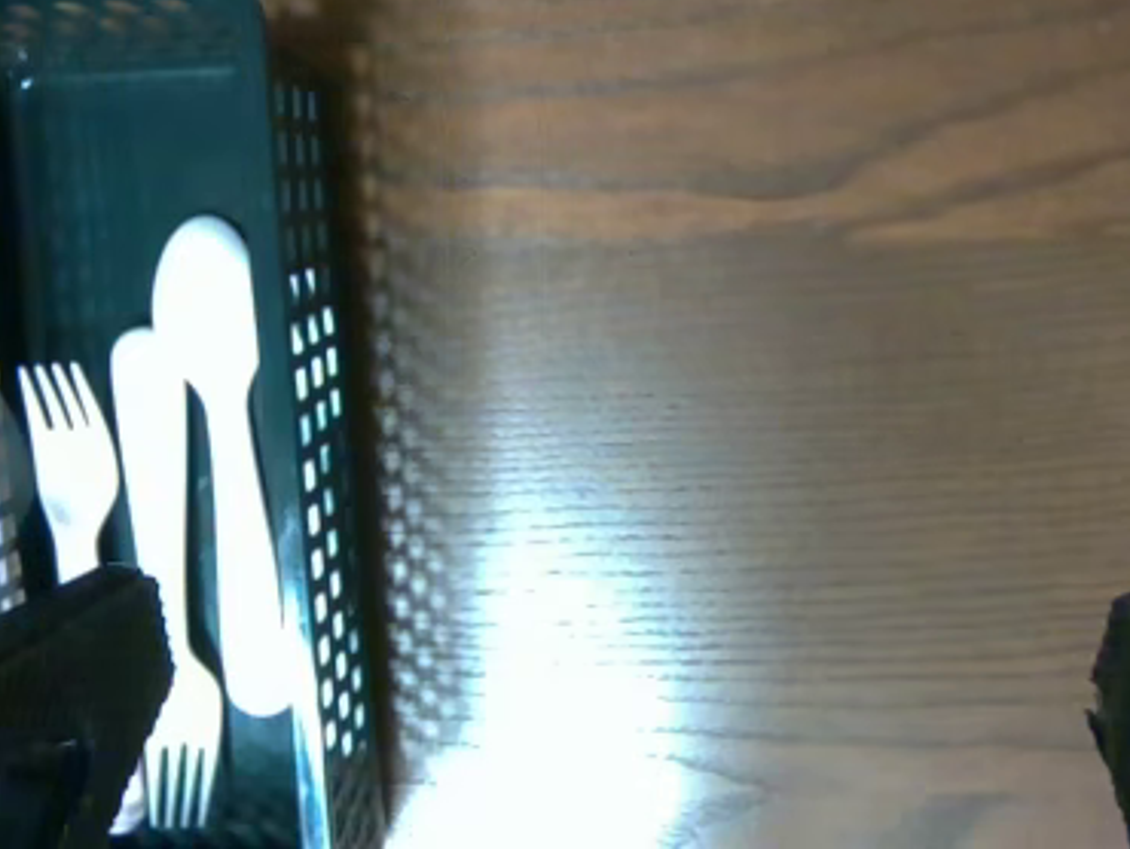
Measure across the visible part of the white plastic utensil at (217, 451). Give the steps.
True size ≈ 15.7 cm
Opposite edges: (195, 218), (242, 710)
Apparent size = √((242 - 195)² + (710 - 218)²) = 494 px
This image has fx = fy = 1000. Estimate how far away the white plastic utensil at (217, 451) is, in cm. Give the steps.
Depth = focal length × true size / apparent size = 1000 × 15.7 / 494 = 31.8 cm
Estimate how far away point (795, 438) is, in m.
0.308
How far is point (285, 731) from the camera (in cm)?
31.9
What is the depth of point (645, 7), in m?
0.293
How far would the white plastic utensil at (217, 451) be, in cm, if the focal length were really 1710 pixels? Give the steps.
Depth = focal length × true size / apparent size = 1710 × 15.7 / 494 = 54.3 cm
